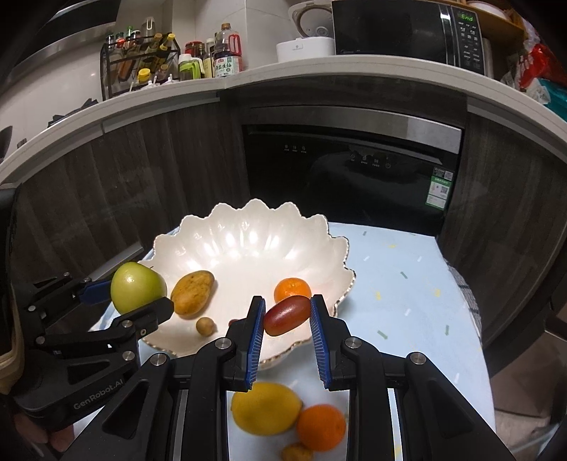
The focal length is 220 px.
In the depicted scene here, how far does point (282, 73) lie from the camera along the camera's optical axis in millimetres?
386

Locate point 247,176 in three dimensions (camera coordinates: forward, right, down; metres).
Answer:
(0.689, -0.129, -0.224)

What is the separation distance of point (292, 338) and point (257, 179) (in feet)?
1.819

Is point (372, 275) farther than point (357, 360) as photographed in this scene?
Yes

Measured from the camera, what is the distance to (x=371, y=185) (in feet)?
1.471

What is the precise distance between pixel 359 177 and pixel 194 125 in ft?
1.510

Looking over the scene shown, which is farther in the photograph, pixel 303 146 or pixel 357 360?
pixel 303 146

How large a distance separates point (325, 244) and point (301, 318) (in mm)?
196

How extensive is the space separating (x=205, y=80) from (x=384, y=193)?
21.71 inches

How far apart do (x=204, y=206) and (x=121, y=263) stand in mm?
311

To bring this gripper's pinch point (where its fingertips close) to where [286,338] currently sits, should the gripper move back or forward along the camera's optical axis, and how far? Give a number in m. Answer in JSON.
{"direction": "forward", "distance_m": 0.091}

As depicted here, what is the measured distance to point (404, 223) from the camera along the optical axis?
0.441m

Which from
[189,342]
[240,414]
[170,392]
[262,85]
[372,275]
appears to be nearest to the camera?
[170,392]

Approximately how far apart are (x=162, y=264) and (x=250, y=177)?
1.564 feet

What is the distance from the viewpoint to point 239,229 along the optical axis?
355 mm

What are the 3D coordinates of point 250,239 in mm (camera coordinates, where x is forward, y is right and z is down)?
(354, -59, -8)

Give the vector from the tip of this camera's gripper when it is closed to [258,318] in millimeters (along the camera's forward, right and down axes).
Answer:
(-35, -14, -3)

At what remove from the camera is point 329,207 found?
0.558 m

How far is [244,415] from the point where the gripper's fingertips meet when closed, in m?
0.106

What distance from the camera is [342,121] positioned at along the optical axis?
403 mm

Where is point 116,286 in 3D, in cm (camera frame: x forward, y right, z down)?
(12.0, -12.2, 3.0)

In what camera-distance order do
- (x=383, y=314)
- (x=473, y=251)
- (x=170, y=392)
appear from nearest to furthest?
1. (x=170, y=392)
2. (x=383, y=314)
3. (x=473, y=251)

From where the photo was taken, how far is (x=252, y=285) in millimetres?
299

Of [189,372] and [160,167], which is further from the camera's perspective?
[160,167]

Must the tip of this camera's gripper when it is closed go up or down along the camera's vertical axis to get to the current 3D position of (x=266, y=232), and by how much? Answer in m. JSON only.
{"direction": "up", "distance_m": 0.056}

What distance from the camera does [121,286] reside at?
0.119 meters

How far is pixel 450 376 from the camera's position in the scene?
0.159 meters
